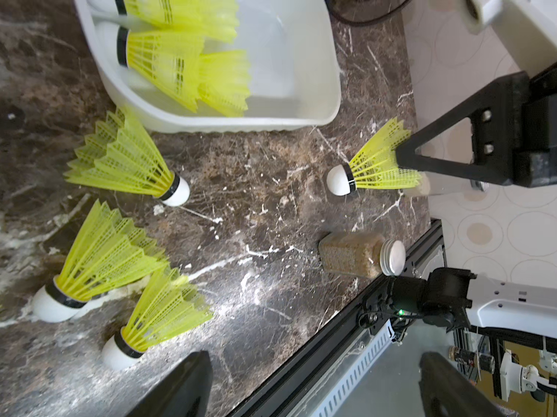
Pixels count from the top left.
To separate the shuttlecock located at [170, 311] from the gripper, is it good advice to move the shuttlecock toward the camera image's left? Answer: Yes
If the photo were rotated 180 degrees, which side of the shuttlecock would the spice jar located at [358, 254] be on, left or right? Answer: Left
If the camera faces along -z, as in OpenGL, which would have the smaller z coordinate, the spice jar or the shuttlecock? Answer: The spice jar
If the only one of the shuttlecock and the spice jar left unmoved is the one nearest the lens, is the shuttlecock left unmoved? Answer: Yes
